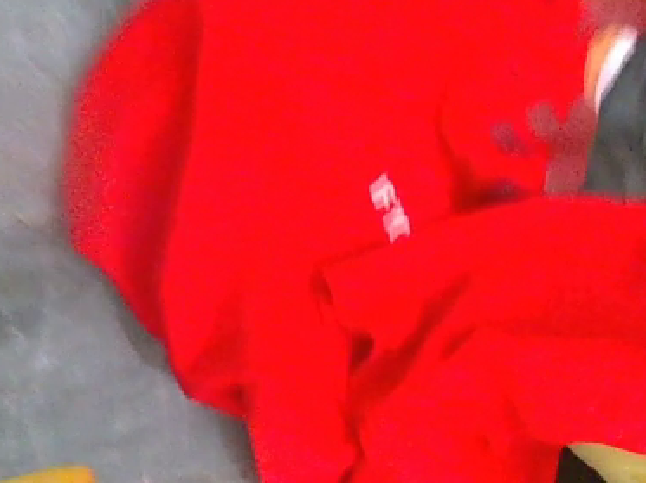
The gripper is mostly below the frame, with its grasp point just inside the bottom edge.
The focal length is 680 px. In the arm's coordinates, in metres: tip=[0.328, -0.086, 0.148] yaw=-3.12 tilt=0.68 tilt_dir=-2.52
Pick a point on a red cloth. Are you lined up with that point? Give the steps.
Red cloth: at (302, 118)
Where the gripper would land if lowered vertically: (84, 313)
Error right in the picture ≈ 0.066 m
Error up in the picture ≈ 0.059 m
Picture right, in the arm's axes = (cos(yaw), sin(yaw)) = (cos(-3.12), sin(-3.12)) = (-1.000, -0.022)
Picture up, in the arm's axes = (-sin(yaw), cos(yaw)) = (0.022, -1.000)
Move = error right · picture right + error up · picture up = 0.066 · (-1.000, -0.022) + 0.059 · (0.022, -1.000) = (-0.065, -0.060) m
New position = tip + move = (0.328, -0.086) + (-0.065, -0.060) = (0.263, -0.146) m
Length of the move = √((-0.065)² + (-0.060)²) = 0.088 m
Lined up (within 0.02 m)? 0.088 ≥ 0.02, so no
